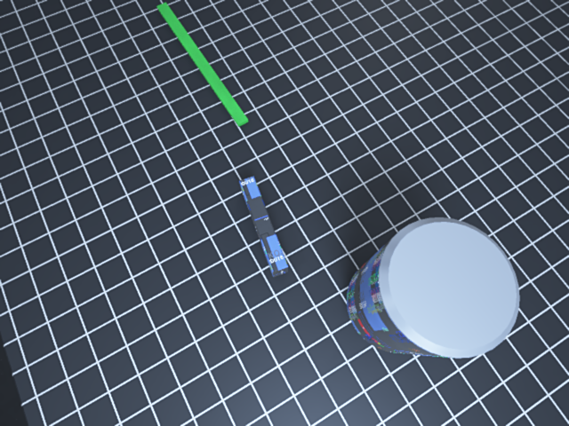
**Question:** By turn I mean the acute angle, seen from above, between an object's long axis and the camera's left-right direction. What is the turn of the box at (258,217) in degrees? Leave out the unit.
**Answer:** 69

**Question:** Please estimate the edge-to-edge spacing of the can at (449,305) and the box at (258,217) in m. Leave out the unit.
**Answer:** 0.050

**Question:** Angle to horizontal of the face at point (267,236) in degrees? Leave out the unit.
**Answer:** 0

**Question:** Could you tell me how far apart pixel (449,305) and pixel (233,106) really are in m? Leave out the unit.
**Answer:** 0.259

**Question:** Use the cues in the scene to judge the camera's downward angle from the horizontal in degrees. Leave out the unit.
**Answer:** 70

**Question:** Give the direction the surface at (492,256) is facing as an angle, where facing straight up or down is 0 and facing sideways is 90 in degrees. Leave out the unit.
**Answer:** 0

